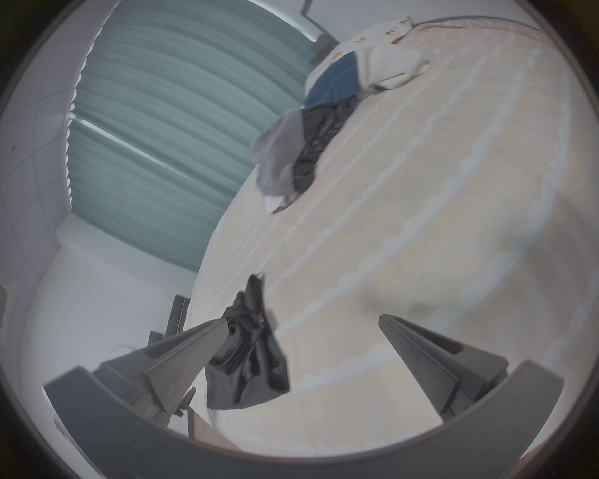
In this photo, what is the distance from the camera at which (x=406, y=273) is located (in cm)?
11.9

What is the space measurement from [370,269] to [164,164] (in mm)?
1974

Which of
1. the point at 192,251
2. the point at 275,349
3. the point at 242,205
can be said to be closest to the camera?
the point at 275,349

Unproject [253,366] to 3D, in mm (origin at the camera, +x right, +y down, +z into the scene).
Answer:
(-69, 188, 198)

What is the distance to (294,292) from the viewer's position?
0.222 metres

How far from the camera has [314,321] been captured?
0.172m

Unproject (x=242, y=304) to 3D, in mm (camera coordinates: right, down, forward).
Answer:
(-110, 125, 291)

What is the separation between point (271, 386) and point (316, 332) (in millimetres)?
100

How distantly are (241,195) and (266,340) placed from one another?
1009mm

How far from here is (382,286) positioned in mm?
131

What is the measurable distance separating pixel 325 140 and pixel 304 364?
1.348 feet

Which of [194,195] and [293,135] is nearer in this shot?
[293,135]

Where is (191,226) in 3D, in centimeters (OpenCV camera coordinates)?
(-137.2, -17.4, 183.2)

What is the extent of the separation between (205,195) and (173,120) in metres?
0.837

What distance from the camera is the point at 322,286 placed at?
188 millimetres

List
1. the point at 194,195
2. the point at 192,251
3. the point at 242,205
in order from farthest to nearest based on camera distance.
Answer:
the point at 192,251 > the point at 194,195 > the point at 242,205

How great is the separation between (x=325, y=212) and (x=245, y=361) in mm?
267

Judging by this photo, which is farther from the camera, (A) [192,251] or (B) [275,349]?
(A) [192,251]

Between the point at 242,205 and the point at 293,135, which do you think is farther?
the point at 242,205

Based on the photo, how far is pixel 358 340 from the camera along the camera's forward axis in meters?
0.125

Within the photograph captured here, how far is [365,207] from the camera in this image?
0.602 ft

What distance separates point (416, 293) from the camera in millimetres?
106

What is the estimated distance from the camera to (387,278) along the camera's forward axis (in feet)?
0.431
